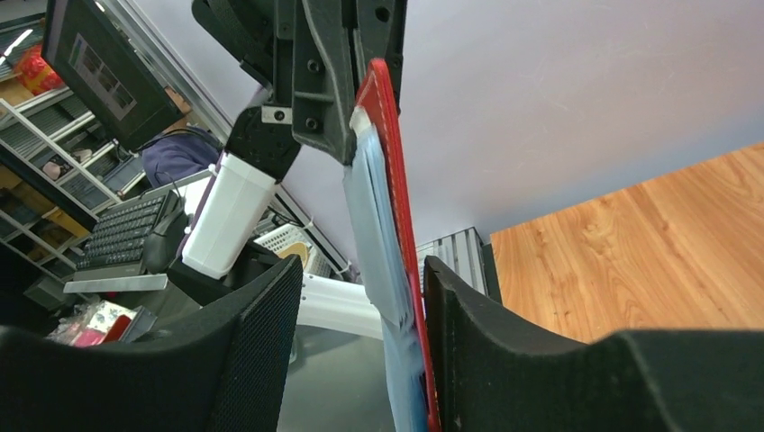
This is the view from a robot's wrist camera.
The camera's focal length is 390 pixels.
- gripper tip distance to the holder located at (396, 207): 0.04 m
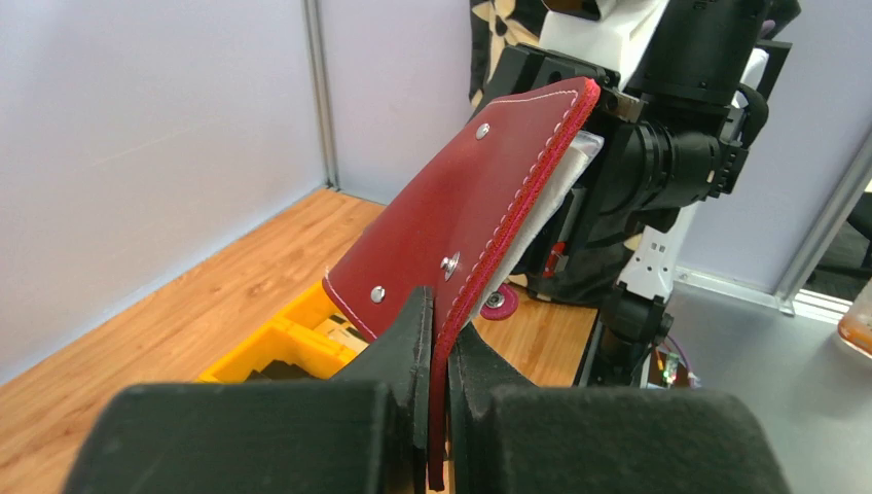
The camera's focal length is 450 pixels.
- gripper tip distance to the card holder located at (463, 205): 0.03 m
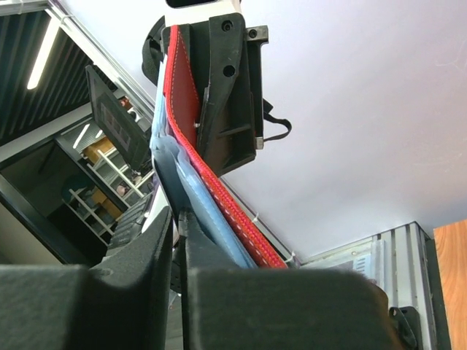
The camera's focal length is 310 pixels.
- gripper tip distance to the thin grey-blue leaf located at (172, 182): 0.02 m
